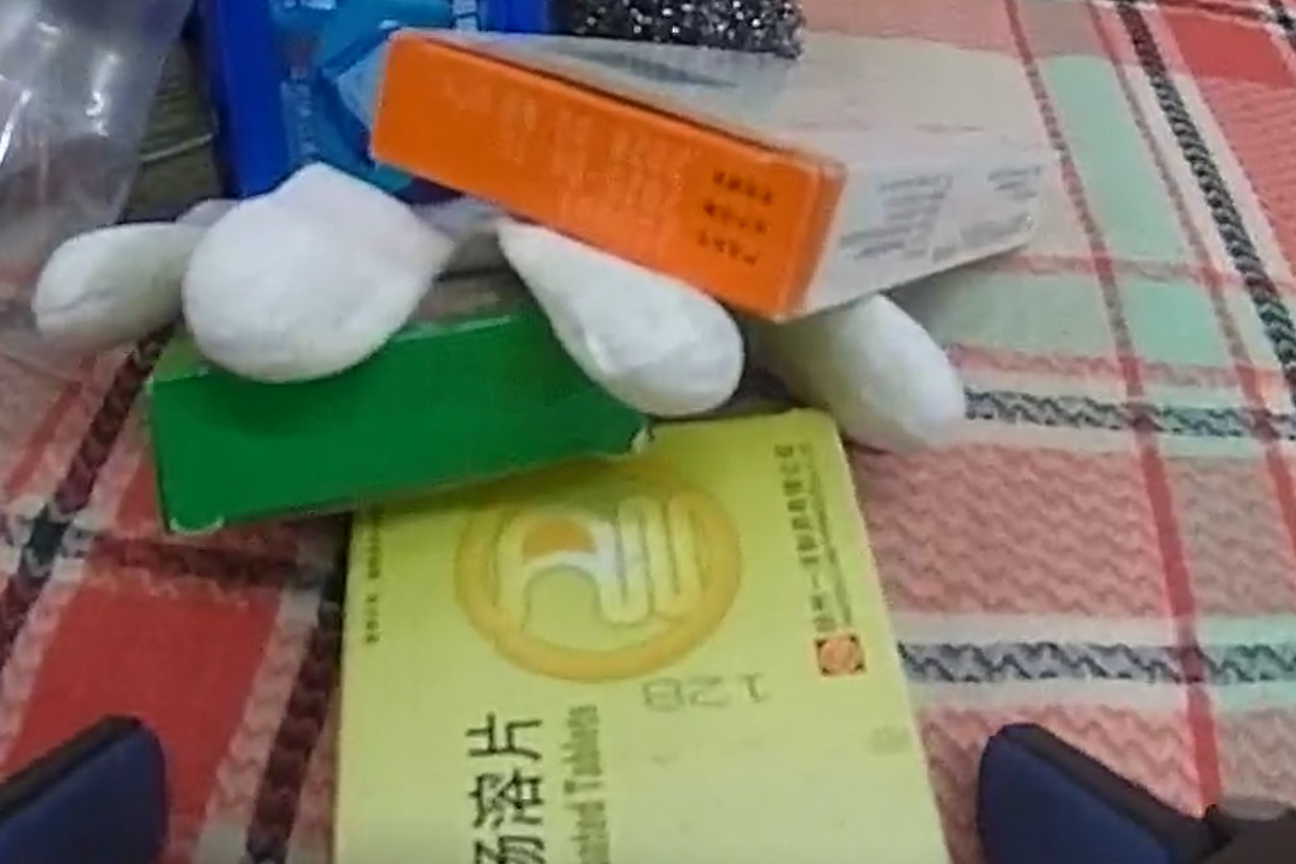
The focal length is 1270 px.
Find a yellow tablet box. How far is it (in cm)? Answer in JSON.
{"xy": [634, 683], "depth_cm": 14.3}
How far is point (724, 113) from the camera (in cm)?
14.9
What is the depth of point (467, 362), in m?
0.148
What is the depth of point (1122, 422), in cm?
19.4
